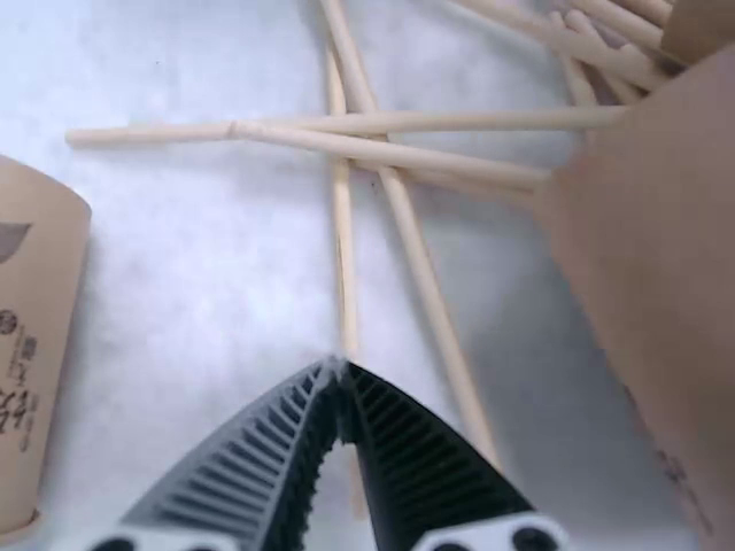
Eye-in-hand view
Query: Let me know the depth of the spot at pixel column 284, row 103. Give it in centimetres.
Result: Approximately 13.8 centimetres.
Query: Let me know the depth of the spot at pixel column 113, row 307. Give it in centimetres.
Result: Approximately 14.0 centimetres.
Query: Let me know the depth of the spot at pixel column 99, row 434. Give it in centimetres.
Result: Approximately 13.8 centimetres.
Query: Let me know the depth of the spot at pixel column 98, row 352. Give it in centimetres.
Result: Approximately 14.0 centimetres.
